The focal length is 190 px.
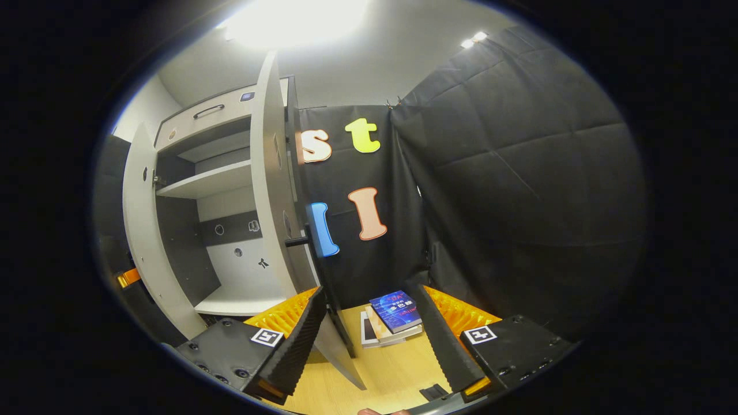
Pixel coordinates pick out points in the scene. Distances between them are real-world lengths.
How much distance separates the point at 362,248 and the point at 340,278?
227mm

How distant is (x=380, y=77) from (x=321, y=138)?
0.84 m

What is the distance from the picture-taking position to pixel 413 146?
0.93 meters

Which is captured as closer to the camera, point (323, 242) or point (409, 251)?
point (323, 242)

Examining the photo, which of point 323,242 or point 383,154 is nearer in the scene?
point 323,242

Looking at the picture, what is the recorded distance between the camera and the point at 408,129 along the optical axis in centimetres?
94.1

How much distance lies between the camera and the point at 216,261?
20.26 inches

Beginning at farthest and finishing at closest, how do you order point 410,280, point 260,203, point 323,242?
point 410,280, point 323,242, point 260,203

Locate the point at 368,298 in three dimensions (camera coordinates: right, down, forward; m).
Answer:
(-0.011, 0.575, 0.971)

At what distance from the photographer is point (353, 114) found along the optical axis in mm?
1020

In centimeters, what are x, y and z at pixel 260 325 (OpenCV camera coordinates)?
(-6.5, 7.7, 7.4)

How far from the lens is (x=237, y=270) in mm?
543

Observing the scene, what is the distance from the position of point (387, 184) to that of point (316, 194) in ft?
1.33

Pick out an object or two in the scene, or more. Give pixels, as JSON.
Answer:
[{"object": "wooden tabletop", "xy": [398, 369]}]

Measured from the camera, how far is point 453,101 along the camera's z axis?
599 millimetres

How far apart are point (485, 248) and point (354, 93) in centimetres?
132.2

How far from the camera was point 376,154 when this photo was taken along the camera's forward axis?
1.04 meters

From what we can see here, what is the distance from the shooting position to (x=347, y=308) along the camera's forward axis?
92.3 cm
